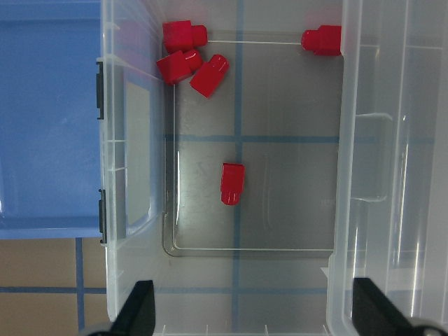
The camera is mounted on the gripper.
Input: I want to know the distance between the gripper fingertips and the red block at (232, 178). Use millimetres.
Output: 287 millimetres
